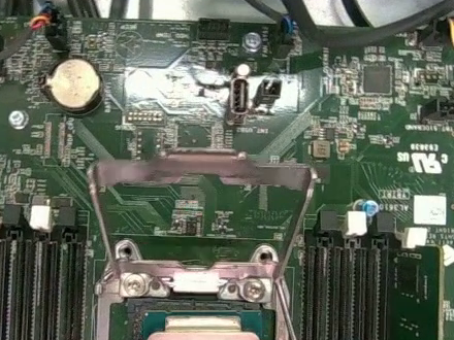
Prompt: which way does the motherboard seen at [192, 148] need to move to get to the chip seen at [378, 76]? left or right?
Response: right

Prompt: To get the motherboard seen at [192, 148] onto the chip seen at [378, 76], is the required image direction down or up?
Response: up

